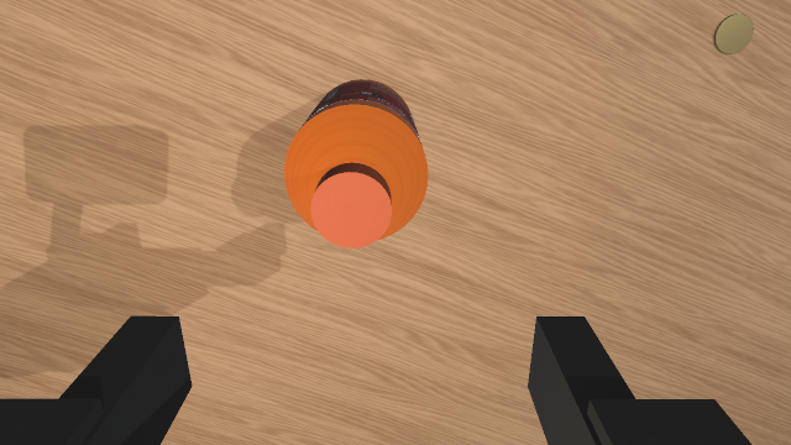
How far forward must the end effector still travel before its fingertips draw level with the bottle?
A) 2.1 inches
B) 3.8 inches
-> B) 3.8 inches
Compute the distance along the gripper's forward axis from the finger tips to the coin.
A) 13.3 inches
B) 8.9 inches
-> B) 8.9 inches
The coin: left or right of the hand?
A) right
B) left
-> A) right
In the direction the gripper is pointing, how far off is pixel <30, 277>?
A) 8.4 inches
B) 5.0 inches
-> A) 8.4 inches
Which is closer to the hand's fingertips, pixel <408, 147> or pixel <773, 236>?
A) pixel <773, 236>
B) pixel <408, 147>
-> B) pixel <408, 147>
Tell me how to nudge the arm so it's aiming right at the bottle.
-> 0.3 inches left and 0.7 inches up
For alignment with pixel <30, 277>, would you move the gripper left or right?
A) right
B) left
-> B) left
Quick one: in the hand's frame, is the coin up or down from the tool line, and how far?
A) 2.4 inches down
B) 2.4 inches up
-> B) 2.4 inches up
